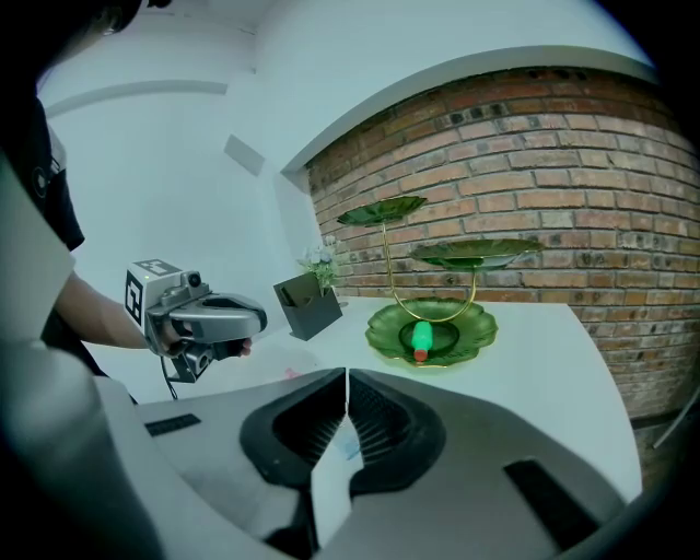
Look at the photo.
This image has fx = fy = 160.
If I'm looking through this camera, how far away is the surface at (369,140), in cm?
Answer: About 53.2 centimetres.
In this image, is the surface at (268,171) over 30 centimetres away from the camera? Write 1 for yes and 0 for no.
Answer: 1
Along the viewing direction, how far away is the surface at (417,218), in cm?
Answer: About 54.0 centimetres.
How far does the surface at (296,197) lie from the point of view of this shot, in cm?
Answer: About 76.7 centimetres.
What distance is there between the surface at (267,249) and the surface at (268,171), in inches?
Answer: About 15.6 inches.
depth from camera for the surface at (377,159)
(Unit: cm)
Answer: About 54.5 centimetres.
